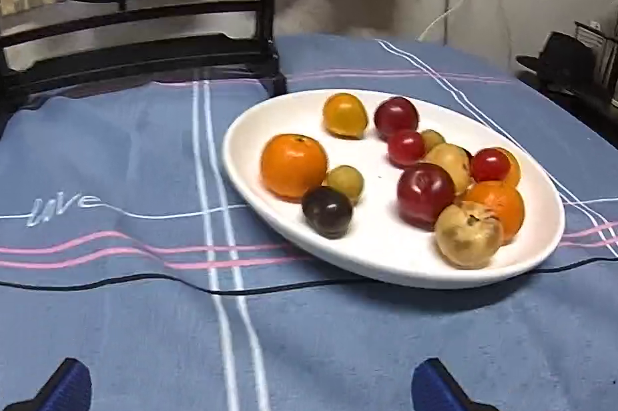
Give your best guess for how wide the orange @ (291, 160) is. Say it as you would aloud.
Four centimetres.
From where this photo was taken, how far away is the white plate @ (374, 236)? Say it as you would aloud.
Twenty-five centimetres.
